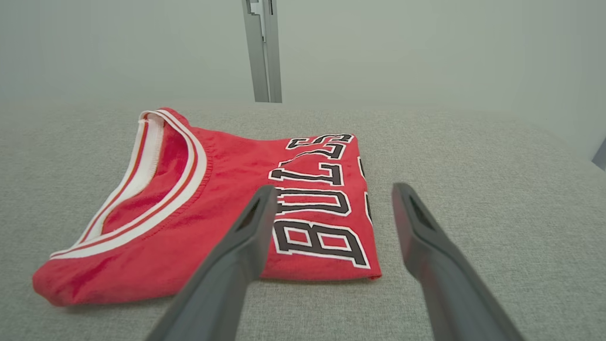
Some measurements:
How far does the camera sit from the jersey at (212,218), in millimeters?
Looks like 216 mm.

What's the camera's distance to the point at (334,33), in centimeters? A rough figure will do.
Estimated at 70 cm.

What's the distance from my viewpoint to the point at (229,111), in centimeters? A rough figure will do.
That's 44 cm.

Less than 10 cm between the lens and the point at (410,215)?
yes

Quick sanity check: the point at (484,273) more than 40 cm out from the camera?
no

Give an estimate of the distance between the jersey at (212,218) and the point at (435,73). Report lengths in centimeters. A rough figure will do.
I'd say 71 cm.

